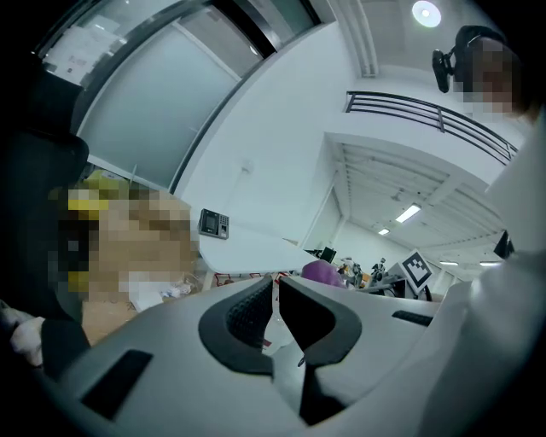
Q: If I'm looking through this camera, how far away is the surface at [290, 166]? Reply in plain English.
A: It's about 4.6 feet away.
Q: If I'm looking through this camera, how far away is the surface at [345, 212]? Reply in plain English.
A: It's about 16.2 feet away.
Q: If I'm looking through this camera, how far away is the surface at [217, 112]? Reply in plain English.
A: It's about 2.8 feet away.
Q: If I'm looking through this camera, how far away is the surface at [379, 195]? Reply in plain English.
A: It's about 8.8 feet away.
